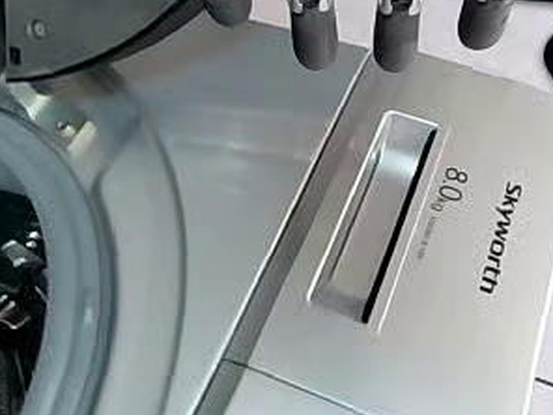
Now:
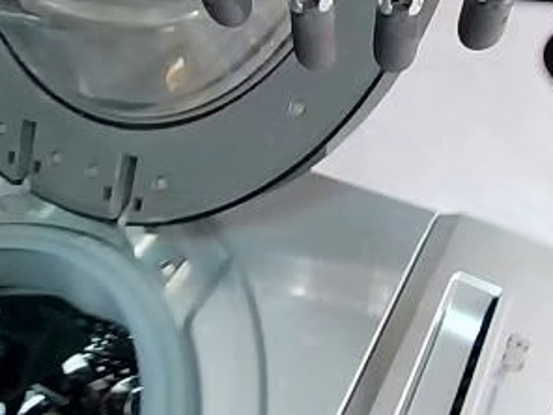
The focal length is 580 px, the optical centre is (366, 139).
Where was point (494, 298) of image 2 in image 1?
[431, 132]
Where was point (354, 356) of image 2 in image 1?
[280, 200]
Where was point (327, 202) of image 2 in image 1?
[244, 47]
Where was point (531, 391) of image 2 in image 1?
[470, 221]
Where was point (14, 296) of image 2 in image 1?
out of view
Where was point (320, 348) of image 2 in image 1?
[243, 197]
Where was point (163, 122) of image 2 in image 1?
out of view
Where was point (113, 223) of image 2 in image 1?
out of view
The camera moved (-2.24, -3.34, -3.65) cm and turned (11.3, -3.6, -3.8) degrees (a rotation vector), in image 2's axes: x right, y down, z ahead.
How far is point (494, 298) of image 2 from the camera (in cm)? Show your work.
Same point in image 1: (431, 132)
Lens distortion: small
Corrected for the turn = (431, 132) rotated by (-11.3, 3.6, 3.8) degrees = (466, 254)
Parallax in y = 254 - 298 = -44 px
Pixels from centre = 254 - 139 = 115 px
Depth = (focal length * move down - pixels from centre * move ahead) / parallax = (580 * (-3.34) - 115 * (-3.65)) / (-44) = (-1937.2 - (-419.75)) / (-44) = -1517.45 / (-44) = 34.5 cm
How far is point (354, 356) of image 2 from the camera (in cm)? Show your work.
Same point in image 1: (280, 200)
Lens distortion: small
Corrected for the turn = (280, 200) rotated by (-11.3, 3.6, 3.8) degrees = (306, 314)
Parallax in x = 306 - 354 = -48 px
Pixels from centre = 306 - 366 = -60 px
Depth = (focal length * move right - pixels from centre * move ahead) / parallax = (580 * (-2.24) - (-60) * (-3.65)) / (-48) = (-1299.2 - 219) / (-48) = -1518.2 / (-48) = 31.6 cm
